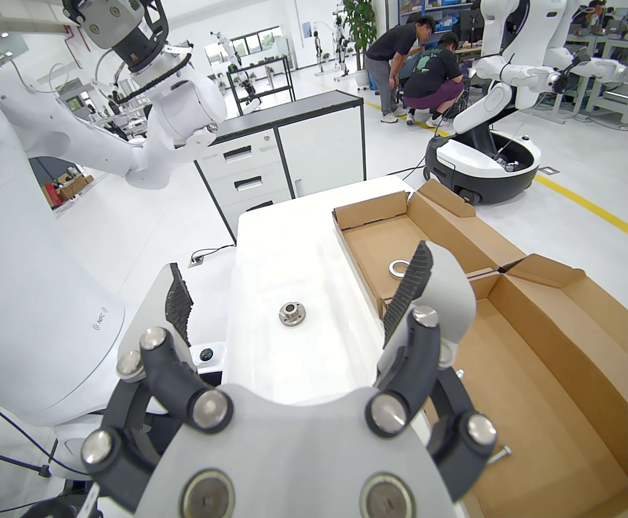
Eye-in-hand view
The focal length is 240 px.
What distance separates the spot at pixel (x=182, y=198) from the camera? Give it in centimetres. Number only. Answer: 278.0
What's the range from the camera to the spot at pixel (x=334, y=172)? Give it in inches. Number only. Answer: 43.5
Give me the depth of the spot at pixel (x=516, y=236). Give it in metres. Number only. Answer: 1.379
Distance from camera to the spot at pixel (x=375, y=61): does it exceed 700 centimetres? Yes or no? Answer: No
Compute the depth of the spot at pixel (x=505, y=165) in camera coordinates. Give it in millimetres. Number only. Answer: 1497
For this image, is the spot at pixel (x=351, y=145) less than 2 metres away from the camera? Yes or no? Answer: Yes
